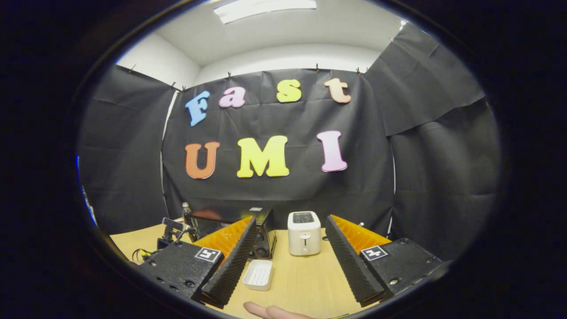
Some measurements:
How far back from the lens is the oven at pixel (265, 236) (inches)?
17.4
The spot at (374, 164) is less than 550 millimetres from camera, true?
no
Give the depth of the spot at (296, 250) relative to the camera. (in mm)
470
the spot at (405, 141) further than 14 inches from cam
yes
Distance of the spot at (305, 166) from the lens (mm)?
904
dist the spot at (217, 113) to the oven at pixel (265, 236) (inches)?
41.5
